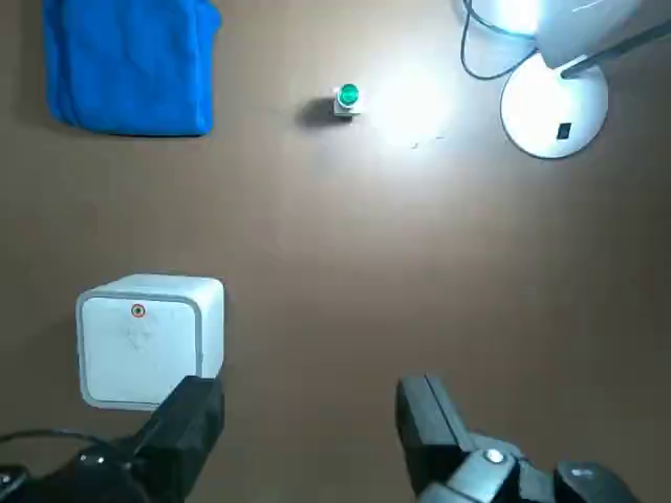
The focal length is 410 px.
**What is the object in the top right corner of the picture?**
It is a desk lamp with a round white base, and it is switched on.

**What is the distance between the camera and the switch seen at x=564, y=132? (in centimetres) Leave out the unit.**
53.6

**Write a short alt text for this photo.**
Robot grippers over a brown tabletop with household objects

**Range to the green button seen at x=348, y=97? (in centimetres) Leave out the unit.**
46.5

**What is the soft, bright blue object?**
It is a folded blue cloth, like a towel.

